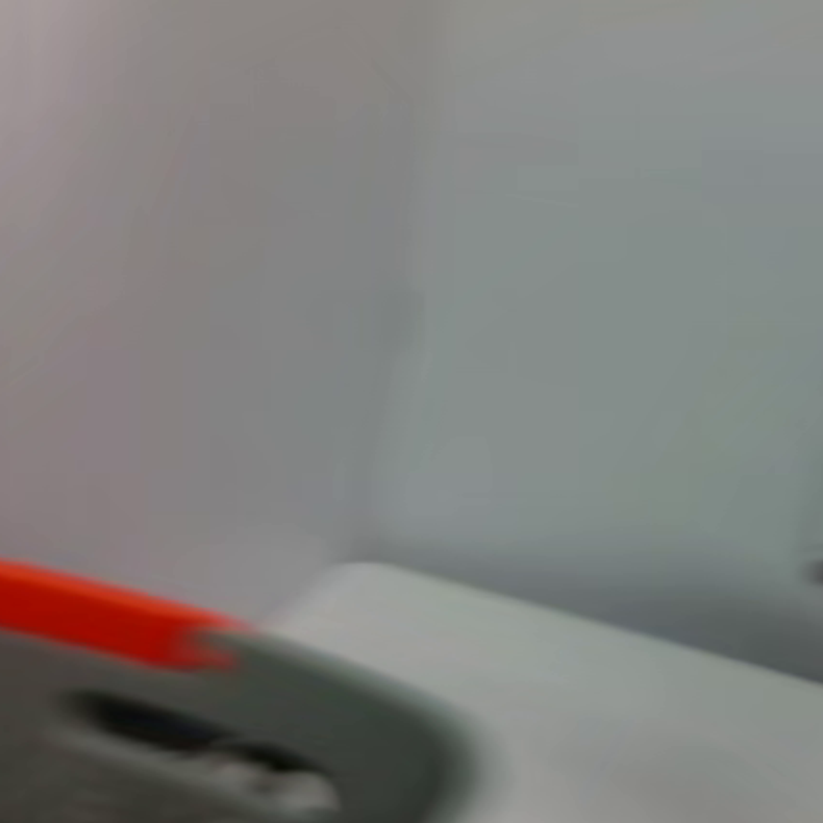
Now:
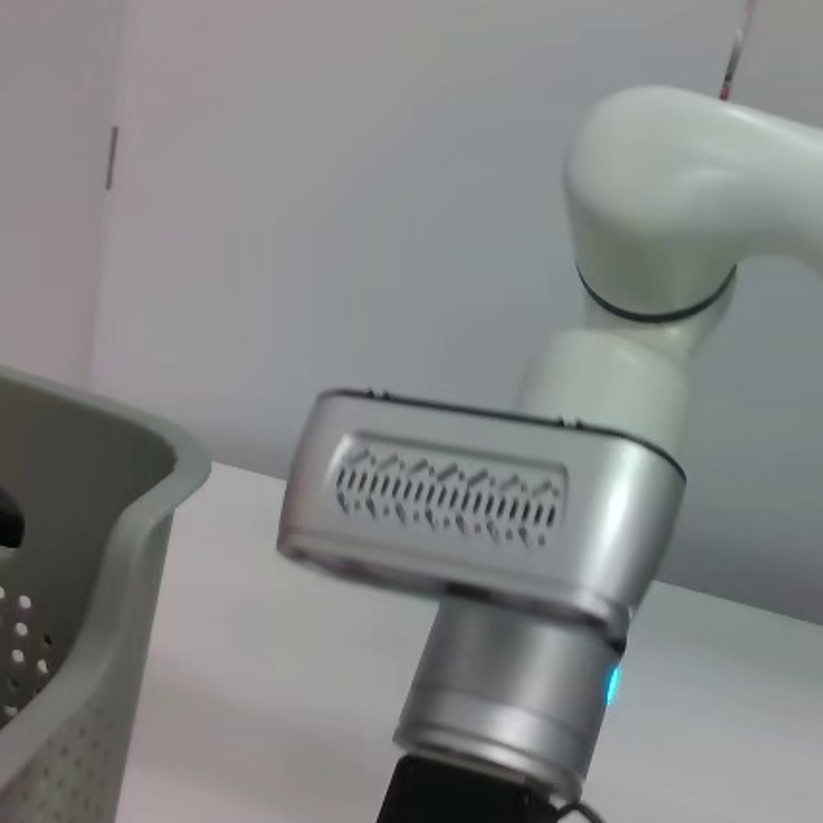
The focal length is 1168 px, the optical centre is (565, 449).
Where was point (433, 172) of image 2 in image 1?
[692, 307]
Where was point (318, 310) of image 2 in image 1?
[583, 442]
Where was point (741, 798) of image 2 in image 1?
out of view
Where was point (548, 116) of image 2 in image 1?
[809, 247]
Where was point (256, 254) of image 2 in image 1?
[525, 392]
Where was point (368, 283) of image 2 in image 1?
[630, 415]
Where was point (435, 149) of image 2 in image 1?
[694, 285]
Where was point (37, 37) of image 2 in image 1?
[328, 226]
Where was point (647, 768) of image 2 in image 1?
out of view
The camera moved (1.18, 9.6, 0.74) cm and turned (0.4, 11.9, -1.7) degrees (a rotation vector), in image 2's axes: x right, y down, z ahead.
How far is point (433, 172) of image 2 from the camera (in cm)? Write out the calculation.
In image 1: (692, 307)
Lens distortion: small
With the camera's turn undone = (692, 307) rotated by (-0.4, -11.9, 1.7) degrees = (453, 316)
Parallax in y = 316 − 172 = 144 px
Pixels from centre = 316 − 449 = -133 px
Depth = (focal length × move down − pixels from centre × move ahead) / parallax = (1168 × 9.6 − (-133) × 0.74) / 144 = (11212.8 − (-98.42)) / 144 = 11311.22 / 144 = 78.6 cm
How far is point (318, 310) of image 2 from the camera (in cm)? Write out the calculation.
In image 1: (583, 442)
Lens distortion: small
With the camera's turn undone = (583, 442) rotated by (-0.4, -11.9, 1.7) degrees = (338, 447)
Parallax in y = 447 − 310 = 137 px
Pixels from centre = 447 − 449 = -2 px
Depth = (focal length × move down − pixels from centre × move ahead) / parallax = (1168 × 9.6 − (-2) × 0.74) / 137 = (11212.8 − (-1.48)) / 137 = 11214.28 / 137 = 81.9 cm
